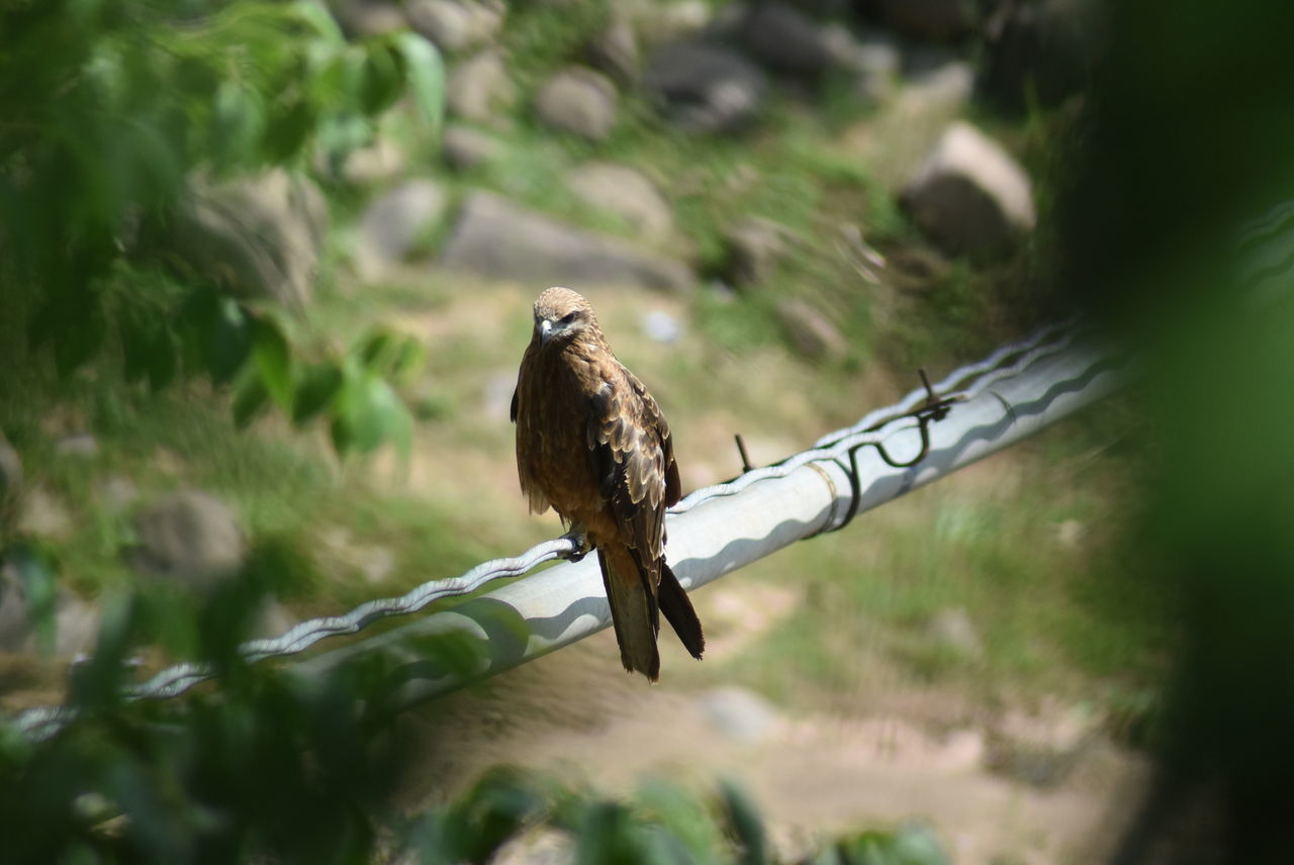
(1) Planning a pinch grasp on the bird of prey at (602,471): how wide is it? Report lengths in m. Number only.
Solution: 0.19
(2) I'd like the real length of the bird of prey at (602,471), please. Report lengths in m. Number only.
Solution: 0.51
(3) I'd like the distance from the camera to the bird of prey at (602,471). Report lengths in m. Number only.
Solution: 2.41
